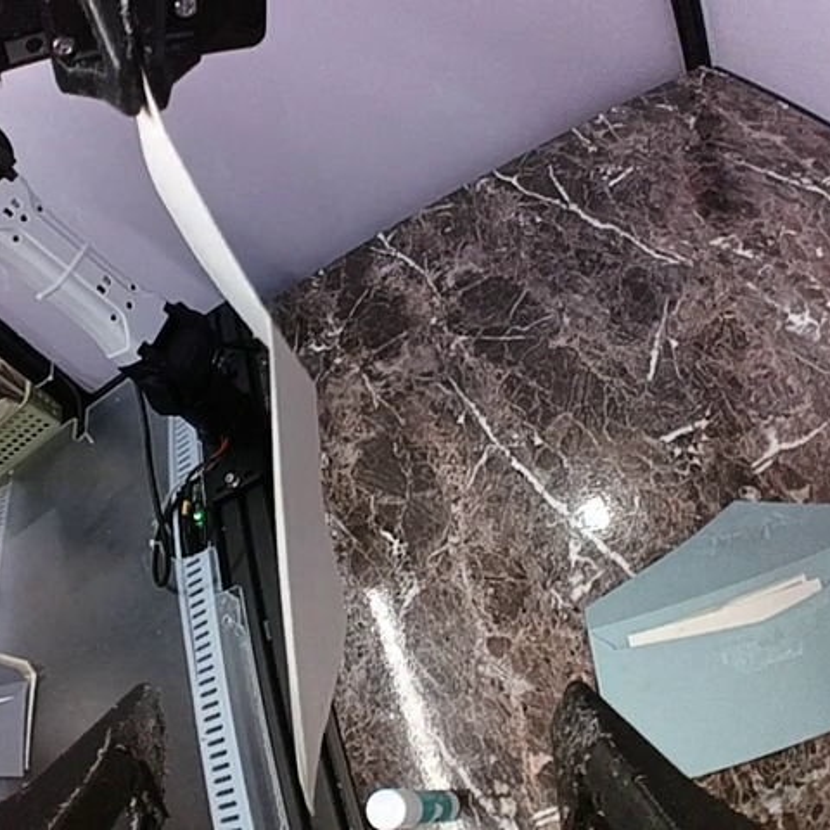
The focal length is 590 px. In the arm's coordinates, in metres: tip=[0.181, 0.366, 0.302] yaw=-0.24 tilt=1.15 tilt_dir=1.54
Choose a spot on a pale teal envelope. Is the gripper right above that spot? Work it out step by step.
Pale teal envelope: at (725, 699)
Going straight down, the gripper lands at: (565, 766)
Offset right in the image: about 0.102 m
Offset up in the image: about 0.020 m
Image right, in the arm's axes = (cos(yaw), sin(yaw)) = (cos(-0.24), sin(-0.24)) = (0.971, -0.238)
Image up, in the arm's axes = (-sin(yaw), cos(yaw)) = (0.238, 0.971)
Move = offset right * image right + offset up * image up = 0.102 * (0.971, -0.238) + 0.020 * (0.238, 0.971) = (0.104, -0.005) m
Target = tip + move = (0.181, 0.366) + (0.104, -0.005) = (0.285, 0.361) m
Length of the move = sqrt(0.104^2 + (-0.005)^2) = 0.104 m
Lined up (within 0.02 m)? 0.104 >= 0.02, so no
